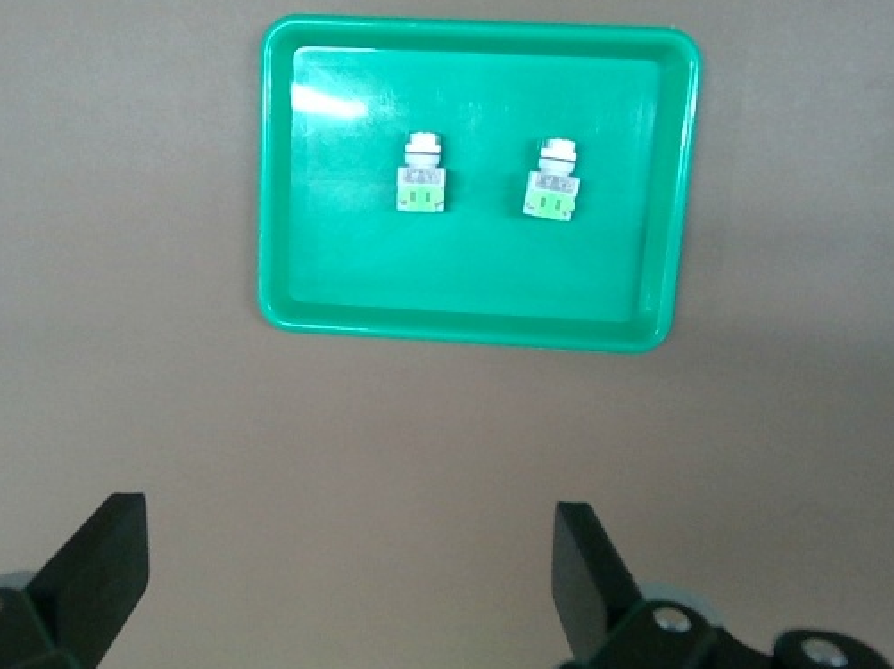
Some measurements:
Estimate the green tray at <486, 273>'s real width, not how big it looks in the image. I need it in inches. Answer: 13.2 inches
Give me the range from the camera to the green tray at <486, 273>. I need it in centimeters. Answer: 58.2 centimeters
